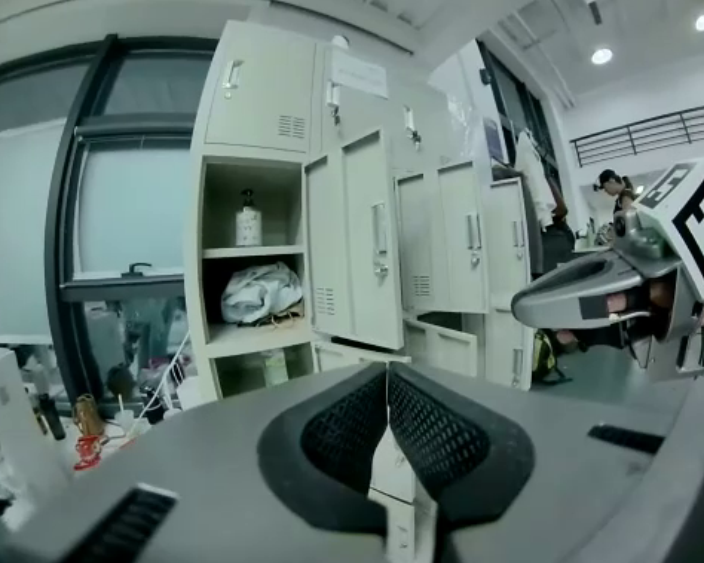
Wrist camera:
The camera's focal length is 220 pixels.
distance from camera to the open door seen at (372, 257)? Answer in centimetres. Answer: 42.5
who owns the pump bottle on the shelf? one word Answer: Unknown
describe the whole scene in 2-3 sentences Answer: It's an indoor room with a bank of pale metal lockers in the middle, some of them open with items on the shelves. Dark-framed windows and a cluttered surface are on the left, while a person in a dark cap is in the background on the right. A black-padded gripper fills the bottom of the frame, and another grey device is held up at the right.
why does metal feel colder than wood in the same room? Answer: Metal conducts heat away from your skin faster than wood does.
Could you tell me how far apart the point at (542, 382) and the open door seen at (372, 257) really are? Answer in centimetres. Answer: 144.2
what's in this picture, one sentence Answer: A wide-angle view of light-coloured metal lockers, several with doors open, with a dark gripper in the foreground and a second gripper-like device at the right.
At what distance from the camera does the point at (560, 293) appear? Answer in centimetres. Answer: 12.7
